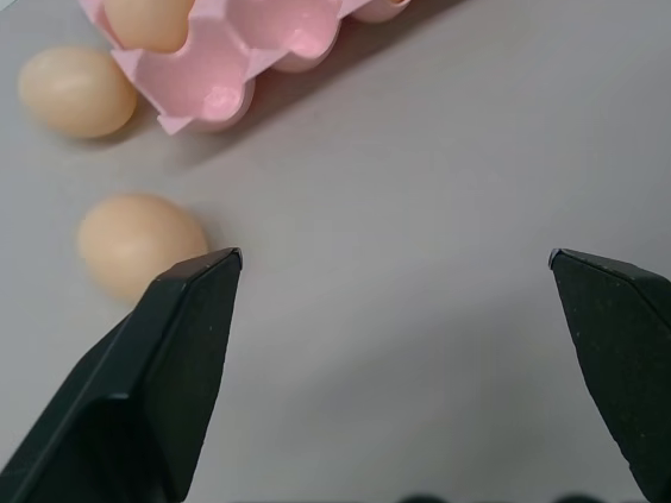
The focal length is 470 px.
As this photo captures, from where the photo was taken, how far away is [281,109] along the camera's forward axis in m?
0.206

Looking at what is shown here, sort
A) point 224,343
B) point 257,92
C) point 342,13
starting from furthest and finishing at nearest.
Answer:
point 257,92 → point 342,13 → point 224,343

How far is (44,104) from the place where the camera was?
189 millimetres

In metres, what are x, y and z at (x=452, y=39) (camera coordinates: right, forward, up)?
(0.053, 0.208, 0.096)

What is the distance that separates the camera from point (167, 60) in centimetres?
19.6

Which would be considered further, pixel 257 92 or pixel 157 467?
pixel 257 92

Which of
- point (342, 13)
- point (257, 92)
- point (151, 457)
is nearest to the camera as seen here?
point (151, 457)

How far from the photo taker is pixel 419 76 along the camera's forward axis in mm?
203

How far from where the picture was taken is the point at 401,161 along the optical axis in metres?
0.187

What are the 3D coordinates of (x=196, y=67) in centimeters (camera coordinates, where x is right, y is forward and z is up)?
(-5.9, 19.9, 7.9)

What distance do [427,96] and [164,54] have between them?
112mm

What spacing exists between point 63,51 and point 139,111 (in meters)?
0.037

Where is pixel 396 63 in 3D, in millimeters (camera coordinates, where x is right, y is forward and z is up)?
(28, 208, 85)

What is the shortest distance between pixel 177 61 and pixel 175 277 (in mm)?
153

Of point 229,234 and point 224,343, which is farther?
point 229,234

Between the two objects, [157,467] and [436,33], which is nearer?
[157,467]

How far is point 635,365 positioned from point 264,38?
187 millimetres

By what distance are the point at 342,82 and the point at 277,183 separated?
0.057 m

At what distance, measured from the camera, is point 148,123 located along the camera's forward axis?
8.40 inches

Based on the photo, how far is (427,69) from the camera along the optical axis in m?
0.204

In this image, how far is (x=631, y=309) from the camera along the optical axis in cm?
7.4

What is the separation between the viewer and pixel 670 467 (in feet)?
0.215
